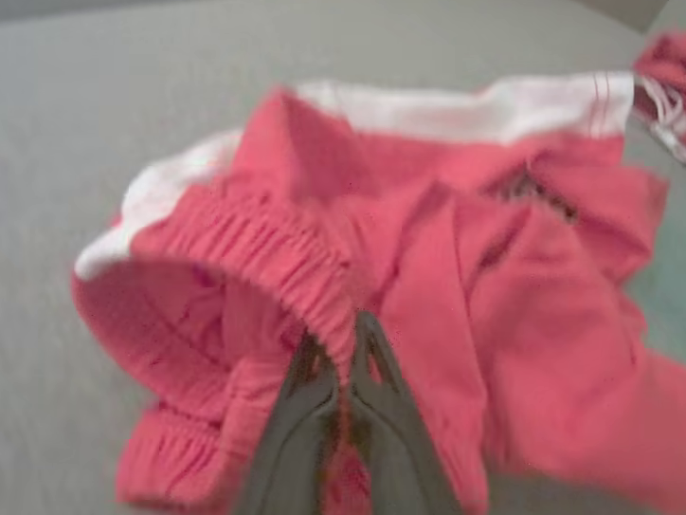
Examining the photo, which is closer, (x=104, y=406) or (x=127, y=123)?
(x=104, y=406)

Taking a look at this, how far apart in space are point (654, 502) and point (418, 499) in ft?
0.354

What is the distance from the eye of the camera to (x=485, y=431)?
0.432 feet

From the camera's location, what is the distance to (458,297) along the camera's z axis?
0.127 m

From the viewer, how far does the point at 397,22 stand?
1.232ft

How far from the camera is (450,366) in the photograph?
12.3 centimetres

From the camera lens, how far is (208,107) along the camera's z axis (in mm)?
244

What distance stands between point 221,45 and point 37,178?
0.155 meters

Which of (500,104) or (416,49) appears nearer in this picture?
(500,104)

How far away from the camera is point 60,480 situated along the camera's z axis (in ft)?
0.404

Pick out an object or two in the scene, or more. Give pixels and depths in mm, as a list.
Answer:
- crumpled red fabric shorts [540,332]: 135 mm

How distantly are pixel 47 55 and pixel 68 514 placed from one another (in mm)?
247

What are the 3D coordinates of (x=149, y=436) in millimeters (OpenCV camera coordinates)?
(-53, 49, 122)

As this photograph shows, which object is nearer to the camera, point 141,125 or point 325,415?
point 325,415

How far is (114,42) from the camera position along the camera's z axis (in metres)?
0.280

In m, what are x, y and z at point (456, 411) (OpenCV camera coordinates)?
(0.030, 0.040, 0.120)

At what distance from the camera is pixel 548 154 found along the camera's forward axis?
8.88 inches

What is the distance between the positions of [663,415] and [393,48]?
28.8 cm
